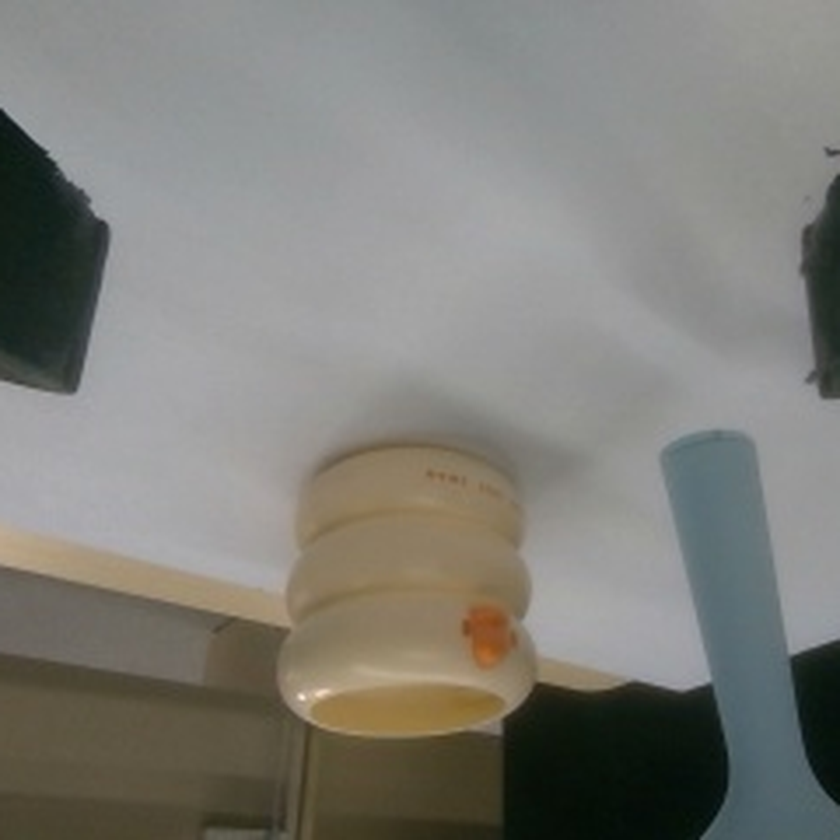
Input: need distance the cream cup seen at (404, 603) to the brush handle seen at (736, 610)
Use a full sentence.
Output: distance from the cream cup seen at (404, 603) to the brush handle seen at (736, 610) is roughly 12.3 centimetres
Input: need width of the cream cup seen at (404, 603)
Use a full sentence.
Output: The true width of the cream cup seen at (404, 603) is 9.7 centimetres.
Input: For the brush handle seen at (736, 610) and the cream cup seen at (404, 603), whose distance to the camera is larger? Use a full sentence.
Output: For the brush handle seen at (736, 610) versus the cream cup seen at (404, 603), the deeper object is the cream cup.
